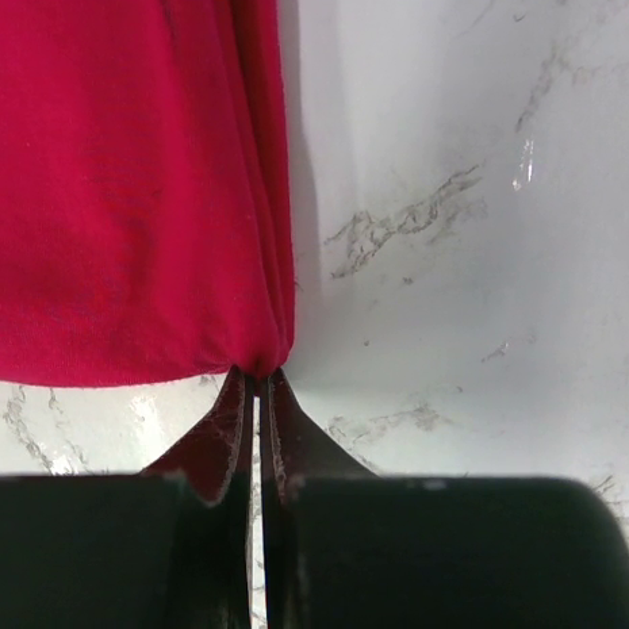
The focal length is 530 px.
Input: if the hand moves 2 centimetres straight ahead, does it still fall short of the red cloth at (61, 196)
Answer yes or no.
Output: Yes
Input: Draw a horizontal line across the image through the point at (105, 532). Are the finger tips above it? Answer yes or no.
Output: Yes
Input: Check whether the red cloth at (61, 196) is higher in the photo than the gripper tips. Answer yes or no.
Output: Yes
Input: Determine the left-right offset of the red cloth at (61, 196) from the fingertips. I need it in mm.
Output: left by 51
